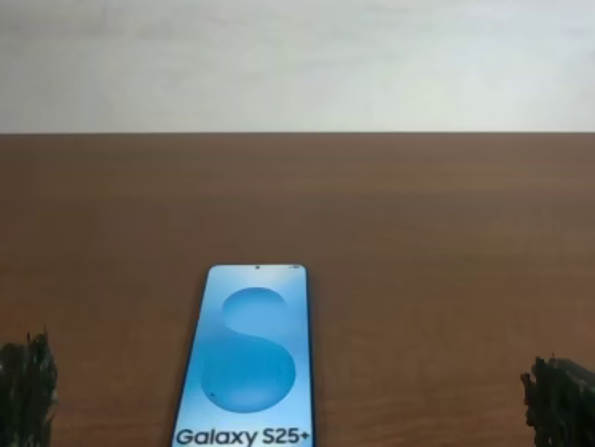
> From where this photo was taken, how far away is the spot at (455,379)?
31.7 centimeters
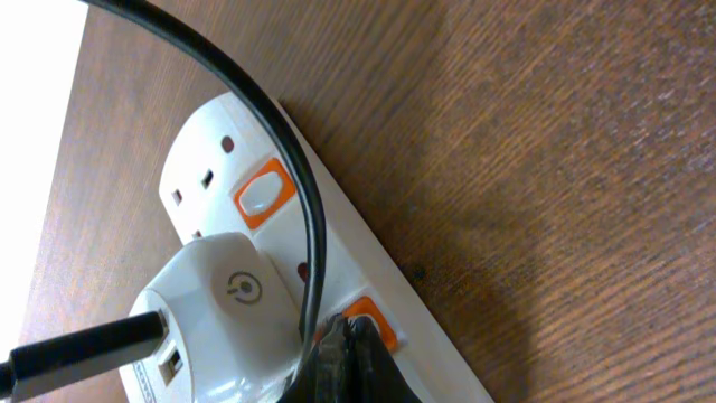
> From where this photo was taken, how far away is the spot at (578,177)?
8.7 centimeters
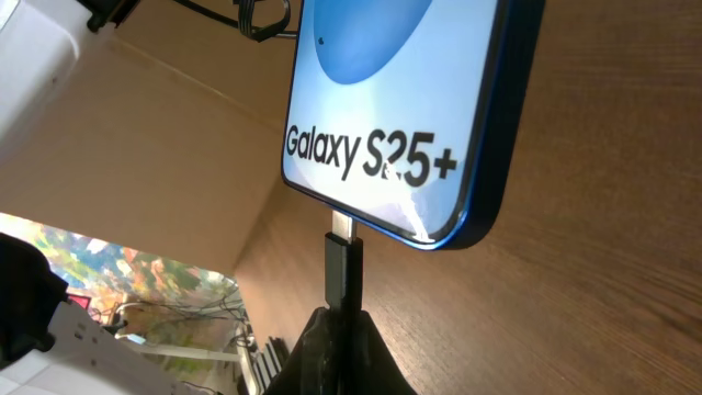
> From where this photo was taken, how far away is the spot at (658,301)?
23.9 centimeters
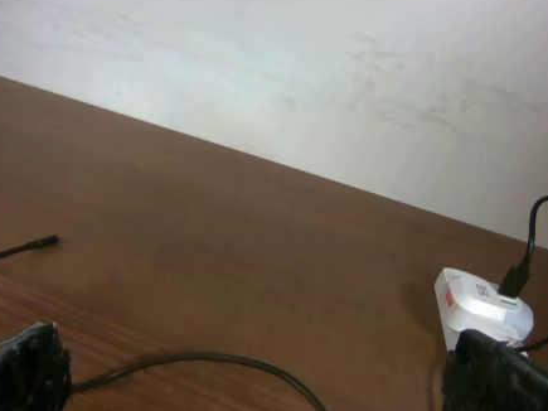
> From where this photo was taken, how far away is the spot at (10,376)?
7.4 centimeters
